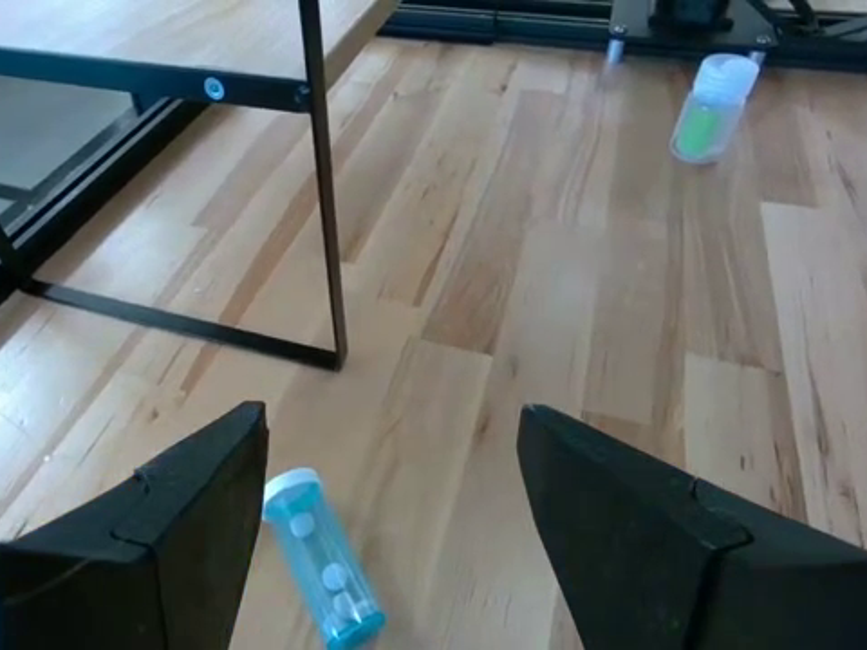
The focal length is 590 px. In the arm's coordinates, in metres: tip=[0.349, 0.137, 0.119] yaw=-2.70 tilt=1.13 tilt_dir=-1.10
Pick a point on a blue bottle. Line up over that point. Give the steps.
Blue bottle: pixel (316, 560)
Going straight down, the gripper lands at: (408, 646)
Error right in the image ≈ -0.031 m
Error up in the image ≈ 0.025 m
Image right, in the arm's axes = (cos(yaw), sin(yaw)) = (cos(-2.70), sin(-2.70)) = (-0.904, -0.427)
Image up, in the arm's axes = (-sin(yaw), cos(yaw)) = (0.427, -0.904)
Move = error right * image right + error up * image up = -0.031 * (-0.904, -0.427) + 0.025 * (0.427, -0.904) = (0.039, -0.009) m
Target = tip + move = (0.349, 0.137) + (0.039, -0.009) = (0.388, 0.128) m
Distance to move = sqrt(0.039^2 + (-0.009)^2) = 0.040 m
Lined up before moving (within 0.02 m)? 0.040 >= 0.02, so no
